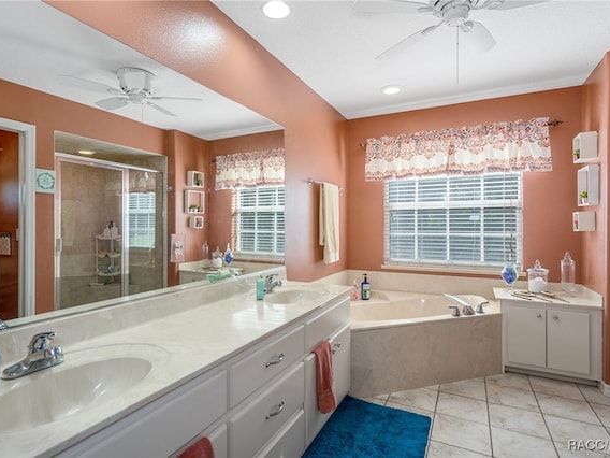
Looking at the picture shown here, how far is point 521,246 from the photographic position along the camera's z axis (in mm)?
3225

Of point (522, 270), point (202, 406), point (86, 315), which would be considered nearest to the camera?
point (202, 406)

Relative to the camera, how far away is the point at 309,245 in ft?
10.4

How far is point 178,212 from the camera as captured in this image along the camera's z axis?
1.87 metres

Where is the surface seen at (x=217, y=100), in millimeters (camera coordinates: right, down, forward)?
(-528, -774, 2030)

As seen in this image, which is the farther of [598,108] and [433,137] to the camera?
[433,137]

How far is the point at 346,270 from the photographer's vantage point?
13.0ft

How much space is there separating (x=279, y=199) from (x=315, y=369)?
4.24ft

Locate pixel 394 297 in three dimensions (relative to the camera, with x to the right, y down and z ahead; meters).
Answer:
(0.93, 0.71, 3.49)

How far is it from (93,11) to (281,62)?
1.52m

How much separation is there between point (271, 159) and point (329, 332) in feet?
4.33

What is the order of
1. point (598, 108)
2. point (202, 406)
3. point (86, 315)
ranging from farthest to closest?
point (598, 108) > point (86, 315) > point (202, 406)

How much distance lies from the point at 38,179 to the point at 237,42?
1522 mm

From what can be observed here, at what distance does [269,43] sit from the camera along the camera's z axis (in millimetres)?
2388

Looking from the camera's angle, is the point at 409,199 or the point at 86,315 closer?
the point at 86,315

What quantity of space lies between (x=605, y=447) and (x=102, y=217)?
294cm

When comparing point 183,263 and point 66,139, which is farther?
point 183,263

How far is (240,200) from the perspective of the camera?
2.32 m

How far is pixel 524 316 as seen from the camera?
279cm

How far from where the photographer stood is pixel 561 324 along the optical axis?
268cm

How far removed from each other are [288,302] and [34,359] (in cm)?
153

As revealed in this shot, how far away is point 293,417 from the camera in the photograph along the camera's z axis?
1.70 metres

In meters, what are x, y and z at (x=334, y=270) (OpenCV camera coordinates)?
(0.32, 0.46, 3.71)
